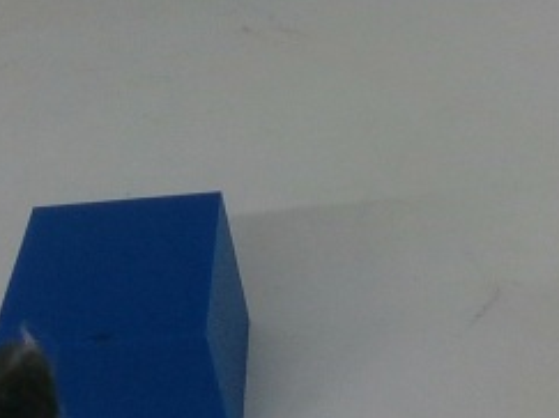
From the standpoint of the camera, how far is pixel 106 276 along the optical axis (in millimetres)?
262

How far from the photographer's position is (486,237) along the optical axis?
1.075 feet

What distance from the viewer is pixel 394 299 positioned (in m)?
0.313

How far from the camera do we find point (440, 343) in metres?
0.298

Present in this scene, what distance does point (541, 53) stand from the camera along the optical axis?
0.398m

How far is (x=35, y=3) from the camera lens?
1.563 ft

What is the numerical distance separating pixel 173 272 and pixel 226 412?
0.122ft

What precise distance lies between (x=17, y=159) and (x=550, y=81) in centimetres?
20.0

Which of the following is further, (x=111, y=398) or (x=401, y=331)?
(x=401, y=331)

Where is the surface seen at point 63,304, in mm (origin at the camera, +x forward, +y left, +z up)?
(256, 52, -23)

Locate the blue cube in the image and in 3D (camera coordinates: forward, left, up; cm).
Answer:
(127, 331), at (24.7, 3.5, -2.8)

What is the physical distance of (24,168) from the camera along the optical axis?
38.5cm

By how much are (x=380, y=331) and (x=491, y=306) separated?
0.109 feet

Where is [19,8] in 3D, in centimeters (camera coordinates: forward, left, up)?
(47.4, 11.8, 9.2)

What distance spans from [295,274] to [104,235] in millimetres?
74

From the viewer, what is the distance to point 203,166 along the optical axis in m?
0.373

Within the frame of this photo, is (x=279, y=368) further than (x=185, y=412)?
Yes

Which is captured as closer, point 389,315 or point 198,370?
point 198,370
